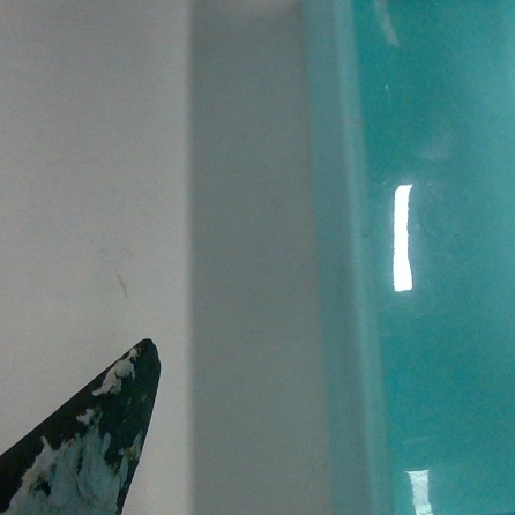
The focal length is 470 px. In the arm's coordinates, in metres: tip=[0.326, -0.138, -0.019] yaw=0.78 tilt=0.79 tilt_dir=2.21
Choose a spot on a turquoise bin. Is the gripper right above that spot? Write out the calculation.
Turquoise bin: pixel (493, 96)
Spot straight below the gripper: (311, 360)
Offset right in the picture ≈ 0.085 m
Offset up in the picture ≈ 0.113 m
Picture right, in the arm's axes = (cos(yaw), sin(yaw)) = (cos(0.78), sin(0.78)) = (0.711, 0.703)
Picture up, in the arm's axes = (-sin(yaw), cos(yaw)) = (-0.703, 0.711)
Move = offset right * picture right + offset up * picture up = 0.085 * (0.711, 0.703) + 0.113 * (-0.703, 0.711) = (-0.019, 0.140) m
New position = tip + move = (0.326, -0.138) + (-0.019, 0.140) = (0.307, 0.002) m
Distance to move = sqrt((-0.019)^2 + 0.140^2) = 0.141 m
Lined up (within 0.02 m)? 0.141 >= 0.02, so no
